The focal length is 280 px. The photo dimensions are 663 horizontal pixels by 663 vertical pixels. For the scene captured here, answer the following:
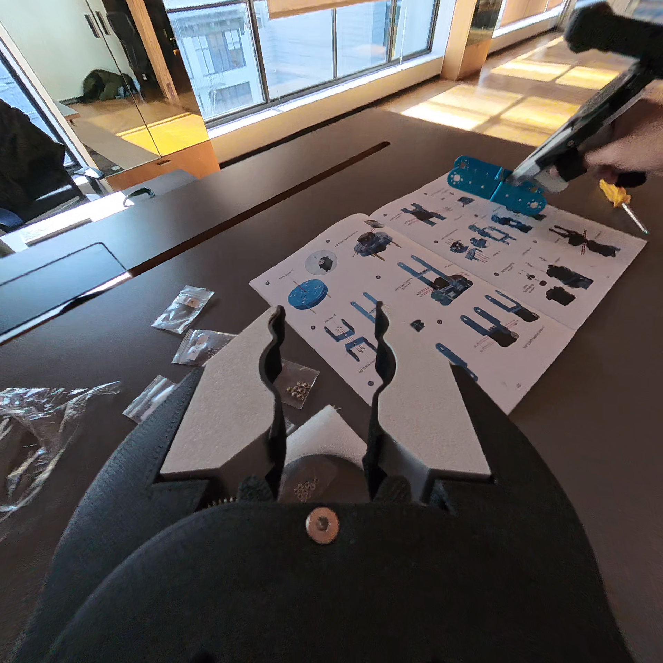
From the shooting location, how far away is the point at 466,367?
0.254 m

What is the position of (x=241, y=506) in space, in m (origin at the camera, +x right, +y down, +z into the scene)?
(-0.017, 0.033, 0.053)

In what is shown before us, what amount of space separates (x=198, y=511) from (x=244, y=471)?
0.042 feet

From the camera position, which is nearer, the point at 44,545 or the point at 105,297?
the point at 44,545

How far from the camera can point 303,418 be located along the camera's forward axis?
235 mm

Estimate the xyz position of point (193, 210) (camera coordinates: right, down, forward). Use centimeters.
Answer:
(-21.8, -19.1, 43.9)

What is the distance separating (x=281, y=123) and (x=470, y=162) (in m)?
3.856

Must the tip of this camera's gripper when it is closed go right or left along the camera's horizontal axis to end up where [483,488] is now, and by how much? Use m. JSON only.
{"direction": "right", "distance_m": 0.033}

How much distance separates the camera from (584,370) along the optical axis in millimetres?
251

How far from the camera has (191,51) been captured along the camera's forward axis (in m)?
2.674

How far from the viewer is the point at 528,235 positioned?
0.369 meters

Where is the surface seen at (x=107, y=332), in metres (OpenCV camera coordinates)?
(-0.238, 0.001, 0.296)

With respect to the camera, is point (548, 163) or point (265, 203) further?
point (265, 203)

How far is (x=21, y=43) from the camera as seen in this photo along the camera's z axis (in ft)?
5.321

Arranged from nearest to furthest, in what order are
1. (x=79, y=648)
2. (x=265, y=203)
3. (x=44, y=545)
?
(x=79, y=648) → (x=44, y=545) → (x=265, y=203)

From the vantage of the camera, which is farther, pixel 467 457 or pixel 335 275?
pixel 335 275

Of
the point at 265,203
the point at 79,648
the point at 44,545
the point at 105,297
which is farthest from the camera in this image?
the point at 265,203

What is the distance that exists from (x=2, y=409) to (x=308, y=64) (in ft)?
15.607

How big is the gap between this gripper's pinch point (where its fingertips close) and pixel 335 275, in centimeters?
18.4

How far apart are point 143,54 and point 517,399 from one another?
3.045 meters

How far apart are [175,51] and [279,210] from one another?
273.4 cm

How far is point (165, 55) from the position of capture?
6.702ft

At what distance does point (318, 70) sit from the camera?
12.012ft

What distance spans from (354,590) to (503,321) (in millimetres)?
292

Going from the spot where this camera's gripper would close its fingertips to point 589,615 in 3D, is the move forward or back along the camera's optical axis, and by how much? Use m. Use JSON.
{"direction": "back", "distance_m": 0.110}

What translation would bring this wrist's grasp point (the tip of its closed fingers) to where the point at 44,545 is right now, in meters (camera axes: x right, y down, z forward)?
(-0.192, 0.158, 0.034)

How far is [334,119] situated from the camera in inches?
156.65
